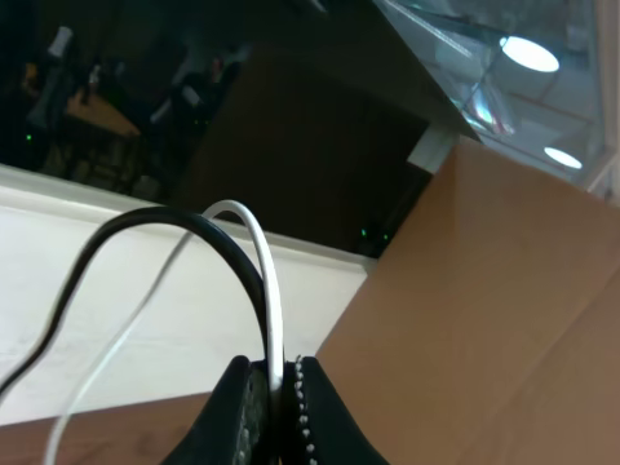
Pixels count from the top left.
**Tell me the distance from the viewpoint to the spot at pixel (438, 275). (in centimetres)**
About 99.7 centimetres

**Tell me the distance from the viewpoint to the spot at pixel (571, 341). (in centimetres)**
About 83.1 centimetres

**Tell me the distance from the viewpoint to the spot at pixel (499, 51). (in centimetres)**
About 107.0 centimetres

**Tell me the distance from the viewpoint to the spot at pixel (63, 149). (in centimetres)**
About 48.7 centimetres

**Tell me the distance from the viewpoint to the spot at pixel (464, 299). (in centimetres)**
About 95.5 centimetres

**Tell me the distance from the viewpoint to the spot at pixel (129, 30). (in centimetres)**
About 47.4 centimetres

